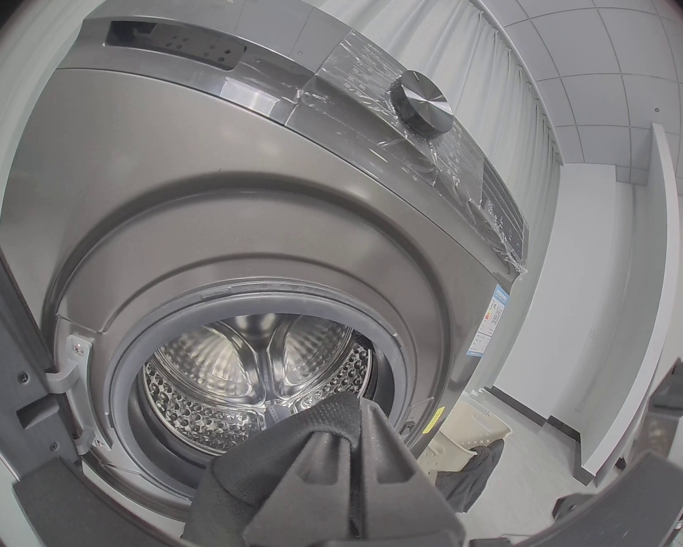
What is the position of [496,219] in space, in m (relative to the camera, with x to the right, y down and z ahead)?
(0.185, -0.068, 0.216)

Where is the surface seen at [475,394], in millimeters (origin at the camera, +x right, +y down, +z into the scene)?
(1301, 1166, 1646)

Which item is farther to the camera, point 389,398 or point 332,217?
point 389,398

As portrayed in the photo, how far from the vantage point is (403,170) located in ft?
0.511

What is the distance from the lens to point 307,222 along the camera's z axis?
150 mm

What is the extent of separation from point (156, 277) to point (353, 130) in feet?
0.542

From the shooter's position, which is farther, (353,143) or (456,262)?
(456,262)

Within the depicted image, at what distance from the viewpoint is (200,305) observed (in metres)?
0.125

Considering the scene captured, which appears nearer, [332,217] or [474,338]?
[332,217]

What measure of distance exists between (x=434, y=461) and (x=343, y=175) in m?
0.690

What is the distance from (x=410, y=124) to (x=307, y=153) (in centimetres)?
8.3

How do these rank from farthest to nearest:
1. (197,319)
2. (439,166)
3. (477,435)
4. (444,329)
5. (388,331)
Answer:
(477,435), (444,329), (388,331), (439,166), (197,319)

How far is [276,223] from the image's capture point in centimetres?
14.1

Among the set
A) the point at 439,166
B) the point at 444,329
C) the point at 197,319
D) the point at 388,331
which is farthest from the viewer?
the point at 444,329

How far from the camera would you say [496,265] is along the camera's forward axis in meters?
0.245

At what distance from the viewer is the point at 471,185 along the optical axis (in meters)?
0.187

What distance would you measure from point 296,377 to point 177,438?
0.344 metres

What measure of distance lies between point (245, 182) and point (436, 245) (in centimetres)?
16.6

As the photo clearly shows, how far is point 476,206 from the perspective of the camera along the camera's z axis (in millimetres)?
191

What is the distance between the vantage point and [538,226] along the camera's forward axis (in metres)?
1.456

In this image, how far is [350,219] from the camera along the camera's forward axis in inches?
6.31

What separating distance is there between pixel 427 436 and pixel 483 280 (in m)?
0.273

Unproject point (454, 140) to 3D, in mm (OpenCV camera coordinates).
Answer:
(108, -132, 174)
